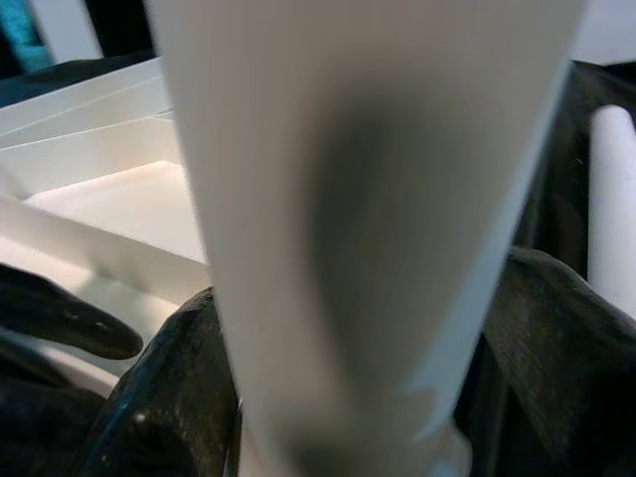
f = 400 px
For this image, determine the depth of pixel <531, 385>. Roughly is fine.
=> Around 0.07 m
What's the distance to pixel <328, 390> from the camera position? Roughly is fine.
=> Around 0.06 m
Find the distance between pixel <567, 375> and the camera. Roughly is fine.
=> Around 0.06 m
